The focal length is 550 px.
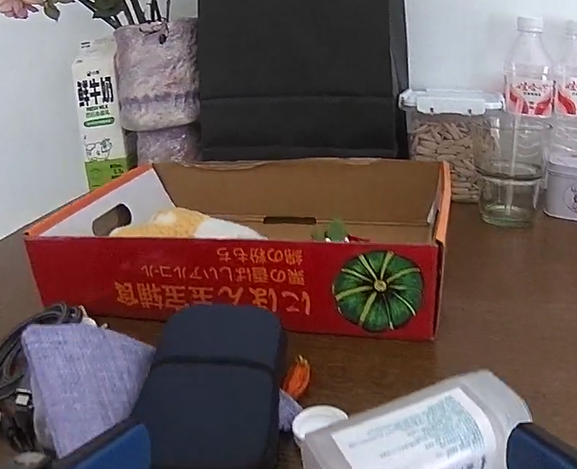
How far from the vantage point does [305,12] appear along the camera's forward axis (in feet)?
2.017

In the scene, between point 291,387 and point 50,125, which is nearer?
point 291,387

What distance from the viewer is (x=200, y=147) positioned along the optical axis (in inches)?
28.24

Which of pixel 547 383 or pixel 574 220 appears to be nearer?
pixel 547 383

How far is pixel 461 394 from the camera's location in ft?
0.653

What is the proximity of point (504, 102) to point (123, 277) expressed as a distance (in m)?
0.457

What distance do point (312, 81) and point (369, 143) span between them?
10.1 cm

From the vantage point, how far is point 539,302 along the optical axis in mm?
395

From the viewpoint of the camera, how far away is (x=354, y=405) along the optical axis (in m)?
0.300

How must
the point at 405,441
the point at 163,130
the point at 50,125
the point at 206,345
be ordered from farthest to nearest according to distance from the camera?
the point at 50,125, the point at 163,130, the point at 206,345, the point at 405,441

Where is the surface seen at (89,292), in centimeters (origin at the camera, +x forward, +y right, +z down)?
(41.8, -16.0, 4.3)

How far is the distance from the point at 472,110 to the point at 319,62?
18.5 cm

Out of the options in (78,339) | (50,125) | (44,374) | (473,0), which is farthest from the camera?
(50,125)

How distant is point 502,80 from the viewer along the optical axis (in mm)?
662

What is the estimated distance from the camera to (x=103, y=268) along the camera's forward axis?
40.2 centimetres

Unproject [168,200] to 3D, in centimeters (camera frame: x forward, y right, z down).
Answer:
(62.2, -13.8, -4.0)

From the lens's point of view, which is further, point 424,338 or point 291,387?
point 424,338

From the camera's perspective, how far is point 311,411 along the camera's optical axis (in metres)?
0.284

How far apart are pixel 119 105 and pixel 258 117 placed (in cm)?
23.3

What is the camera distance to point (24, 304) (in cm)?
46.2

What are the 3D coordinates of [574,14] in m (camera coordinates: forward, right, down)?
(0.596, 0.356, -0.293)

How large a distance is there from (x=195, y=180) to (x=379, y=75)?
0.237m

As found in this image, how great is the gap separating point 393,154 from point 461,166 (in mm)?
81
